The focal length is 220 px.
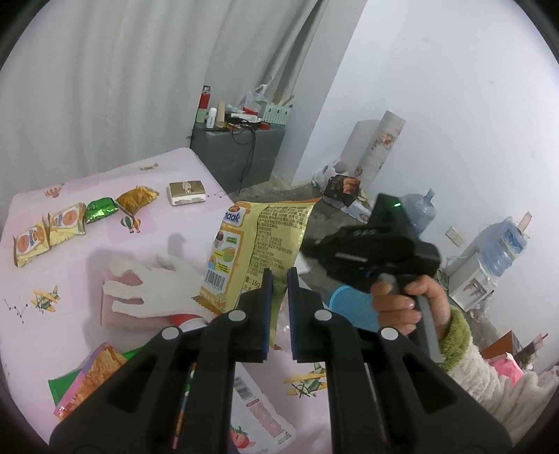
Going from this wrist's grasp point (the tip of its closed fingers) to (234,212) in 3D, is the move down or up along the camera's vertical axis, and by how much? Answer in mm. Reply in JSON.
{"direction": "up", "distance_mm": 43}

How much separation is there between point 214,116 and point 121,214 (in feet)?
2.55

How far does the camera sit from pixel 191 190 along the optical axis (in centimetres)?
41.7

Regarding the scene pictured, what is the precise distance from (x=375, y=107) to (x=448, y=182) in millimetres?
805

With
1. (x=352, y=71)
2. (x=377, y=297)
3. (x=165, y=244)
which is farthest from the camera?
(x=352, y=71)

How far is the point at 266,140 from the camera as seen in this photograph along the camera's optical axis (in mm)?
1205

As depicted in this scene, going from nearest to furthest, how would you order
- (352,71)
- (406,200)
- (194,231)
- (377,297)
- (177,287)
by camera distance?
(377,297) < (177,287) < (194,231) < (352,71) < (406,200)

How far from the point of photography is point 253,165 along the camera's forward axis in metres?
1.26

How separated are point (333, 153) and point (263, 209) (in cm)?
167.6

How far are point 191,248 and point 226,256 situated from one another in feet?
0.71

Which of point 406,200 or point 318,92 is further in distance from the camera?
point 406,200

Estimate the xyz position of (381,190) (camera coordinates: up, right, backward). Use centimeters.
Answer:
(25.8, 81.1, -158.9)

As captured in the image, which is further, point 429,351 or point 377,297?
point 377,297

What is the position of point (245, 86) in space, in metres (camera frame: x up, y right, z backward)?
(0.843, -0.216, -1.123)

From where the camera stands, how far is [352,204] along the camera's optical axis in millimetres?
1480

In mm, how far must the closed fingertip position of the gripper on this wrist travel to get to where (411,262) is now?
148

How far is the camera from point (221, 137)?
0.95 m

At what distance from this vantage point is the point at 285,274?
0.13m

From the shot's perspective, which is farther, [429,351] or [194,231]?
[194,231]

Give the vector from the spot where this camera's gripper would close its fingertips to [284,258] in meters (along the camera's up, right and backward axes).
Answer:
(0.013, 0.003, -0.002)

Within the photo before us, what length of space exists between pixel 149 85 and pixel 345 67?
1.09 m

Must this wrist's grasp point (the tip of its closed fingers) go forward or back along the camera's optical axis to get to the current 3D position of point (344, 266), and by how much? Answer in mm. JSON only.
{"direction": "forward", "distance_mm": 121}

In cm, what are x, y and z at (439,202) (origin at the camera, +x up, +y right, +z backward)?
(15.1, 121.1, -130.6)

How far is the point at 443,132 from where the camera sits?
3.672ft

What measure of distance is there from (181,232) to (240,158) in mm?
859

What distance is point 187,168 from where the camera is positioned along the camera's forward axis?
1.762 ft

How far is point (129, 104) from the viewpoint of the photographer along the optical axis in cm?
63.0
